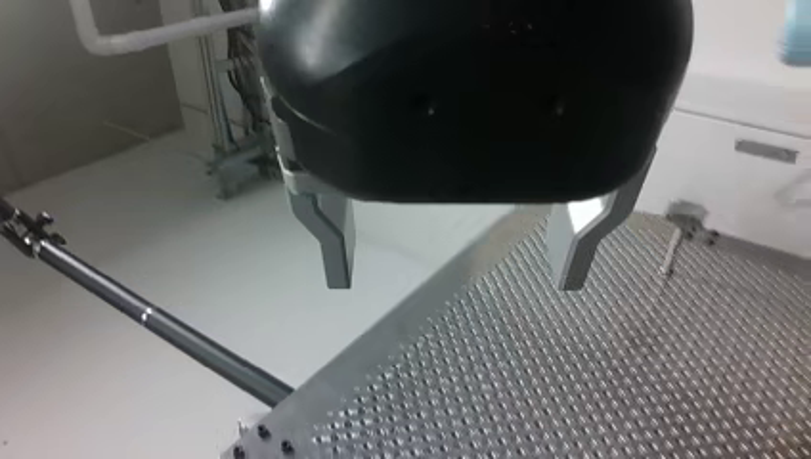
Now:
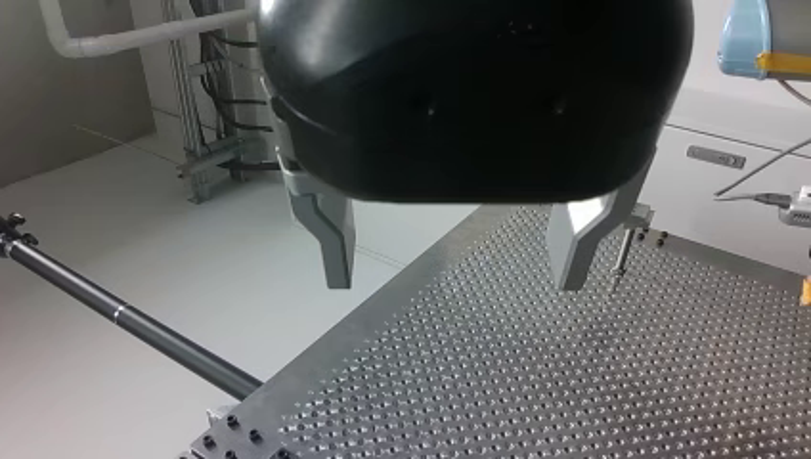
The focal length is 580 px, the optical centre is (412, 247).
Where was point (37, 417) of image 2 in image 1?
[69, 414]
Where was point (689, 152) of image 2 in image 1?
[738, 146]
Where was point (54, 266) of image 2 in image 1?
[83, 267]
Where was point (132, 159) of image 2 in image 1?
[161, 156]
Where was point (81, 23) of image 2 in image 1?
[111, 20]
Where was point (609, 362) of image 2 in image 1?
[659, 370]
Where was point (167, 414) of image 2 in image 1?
[197, 411]
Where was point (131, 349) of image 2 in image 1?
[161, 345]
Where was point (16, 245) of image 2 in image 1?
[44, 246]
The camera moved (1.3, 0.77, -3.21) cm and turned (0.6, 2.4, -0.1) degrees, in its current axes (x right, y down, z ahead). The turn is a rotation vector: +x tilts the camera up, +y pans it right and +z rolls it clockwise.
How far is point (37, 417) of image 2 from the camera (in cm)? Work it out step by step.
Same point in image 1: (69, 414)
Lens distortion: small
With the camera's turn undone = (69, 414) rotated by (-0.6, -2.4, 0.1) degrees = (34, 424)
Disparity in y = 424 − 417 = 7 px, too small to triangulate
Depth by eye ≈ 142.4 cm
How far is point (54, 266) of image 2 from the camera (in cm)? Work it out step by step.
Same point in image 1: (83, 267)
Lens distortion: small
With the camera's turn undone = (83, 267) rotated by (-0.6, -2.4, 0.1) degrees = (50, 273)
Disparity in y = 273 − 266 = 7 px, too small to triangulate
Depth by eye ≈ 82.1 cm
